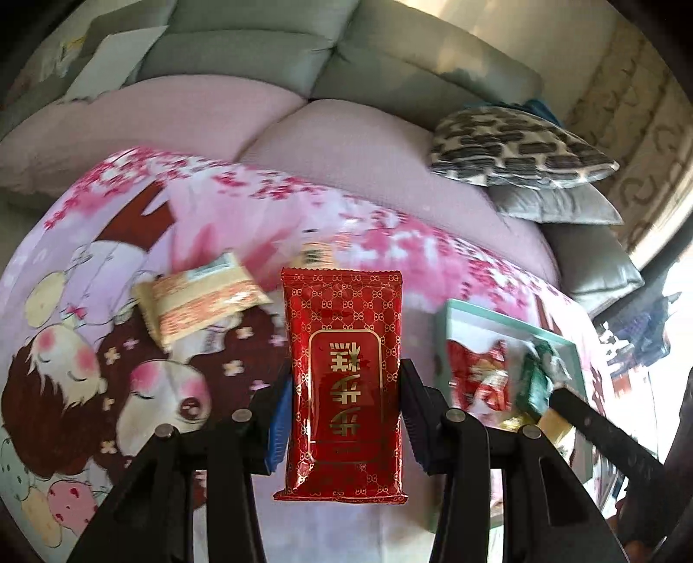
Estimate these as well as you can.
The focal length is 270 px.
Operator: What's the depth of the patterned pillow at 520,147 in this frame? Measure in inches. Roughly is fine.
Robot: 15
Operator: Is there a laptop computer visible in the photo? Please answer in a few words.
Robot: No, there is not.
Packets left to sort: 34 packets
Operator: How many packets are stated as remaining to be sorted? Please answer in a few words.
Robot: 34 packets
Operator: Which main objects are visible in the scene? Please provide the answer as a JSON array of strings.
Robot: ["red packet with gold markings", "black gripper", "cartoon-print cloth", "tan packet", "box with a green rim", "sofa", "patterned pillow", "curtain"]
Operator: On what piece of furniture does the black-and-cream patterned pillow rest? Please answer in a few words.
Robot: On the sofa.
Operator: Less than 5 in from the camera: is that where the pink cartoon-print cloth at 130,260 is? Reply YES or NO.
Robot: NO
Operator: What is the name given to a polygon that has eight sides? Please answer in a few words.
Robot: An octagon.
